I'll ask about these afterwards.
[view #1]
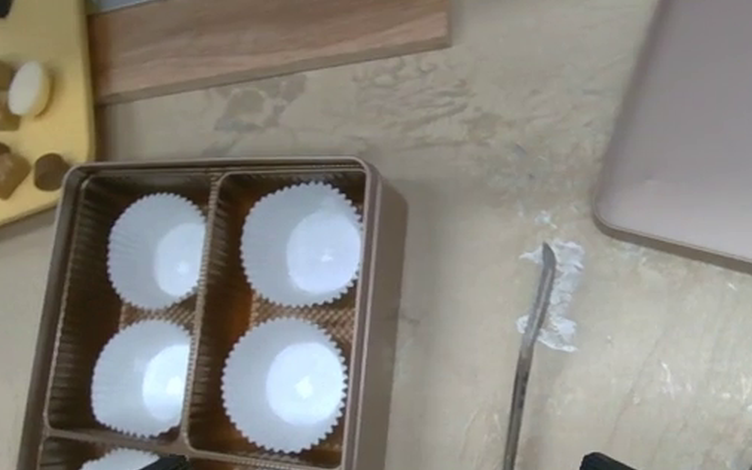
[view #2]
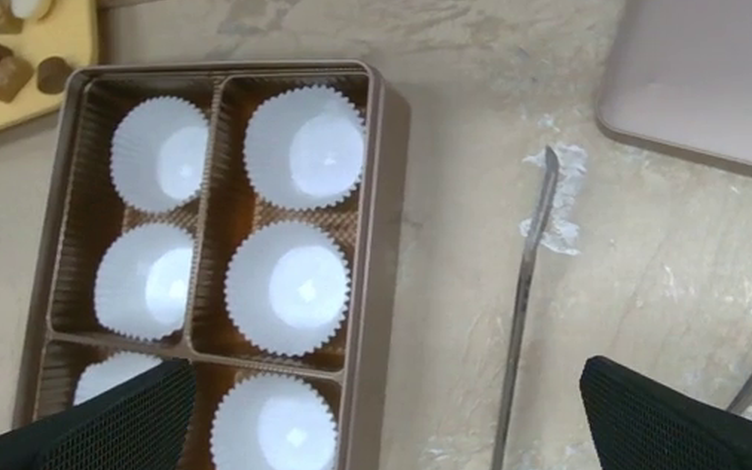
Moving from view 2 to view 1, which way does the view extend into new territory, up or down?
Up
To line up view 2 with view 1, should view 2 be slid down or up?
Down
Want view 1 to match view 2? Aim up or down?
Down
